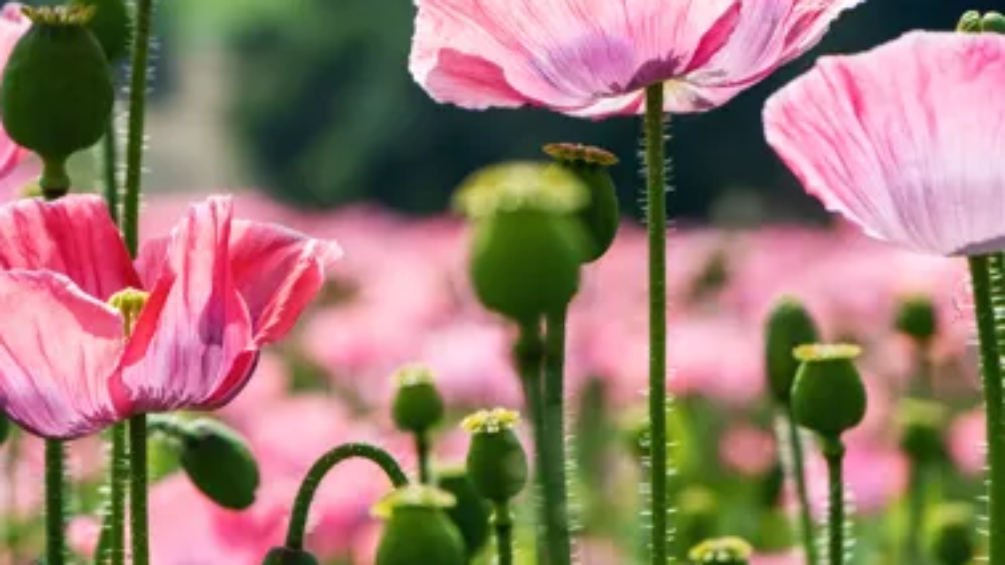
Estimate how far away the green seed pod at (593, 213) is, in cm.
150.4
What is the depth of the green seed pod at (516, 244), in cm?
141.5
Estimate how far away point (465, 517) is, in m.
1.625
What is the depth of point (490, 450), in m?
1.541
